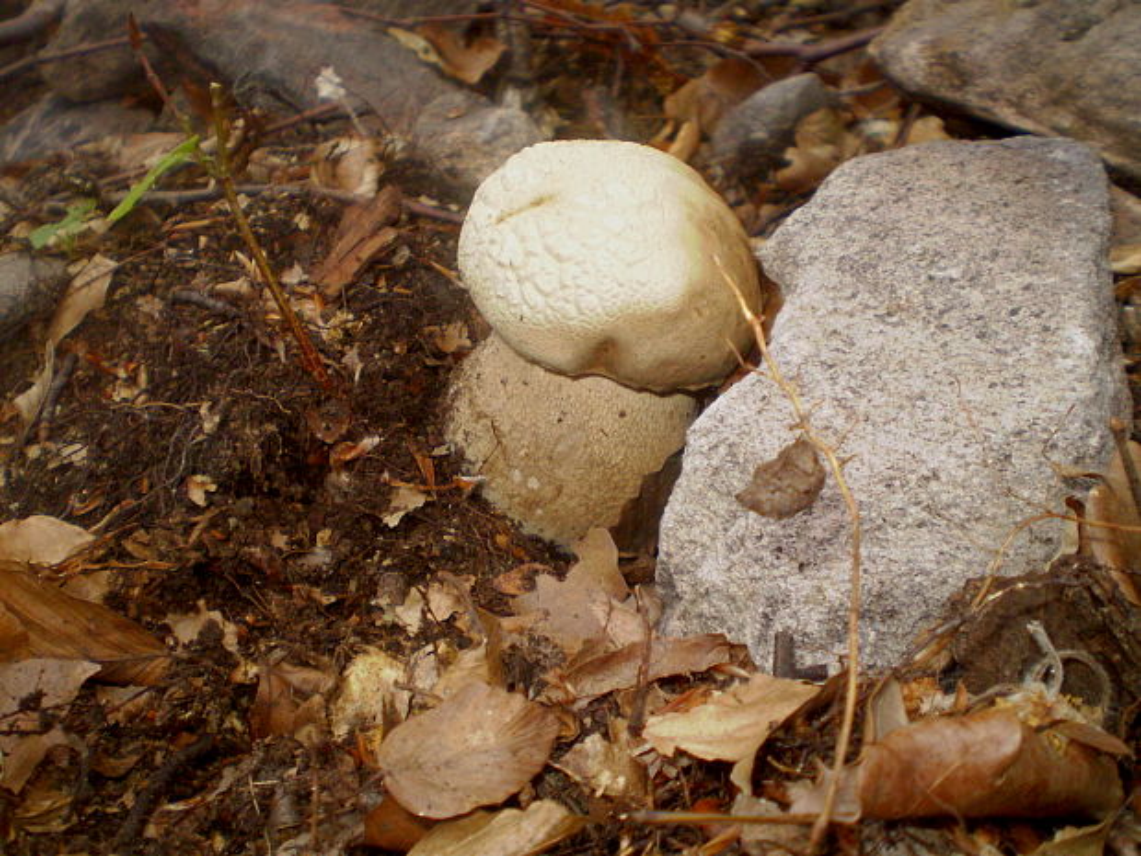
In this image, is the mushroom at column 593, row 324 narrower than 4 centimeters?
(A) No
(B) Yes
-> A
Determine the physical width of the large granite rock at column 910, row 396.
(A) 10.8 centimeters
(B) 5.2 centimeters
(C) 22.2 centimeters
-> A
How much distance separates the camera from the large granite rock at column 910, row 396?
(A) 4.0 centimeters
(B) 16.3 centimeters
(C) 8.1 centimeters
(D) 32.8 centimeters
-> D
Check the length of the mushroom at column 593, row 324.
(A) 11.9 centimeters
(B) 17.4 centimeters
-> A
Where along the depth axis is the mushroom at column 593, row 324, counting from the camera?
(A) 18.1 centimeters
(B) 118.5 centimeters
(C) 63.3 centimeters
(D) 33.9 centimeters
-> D
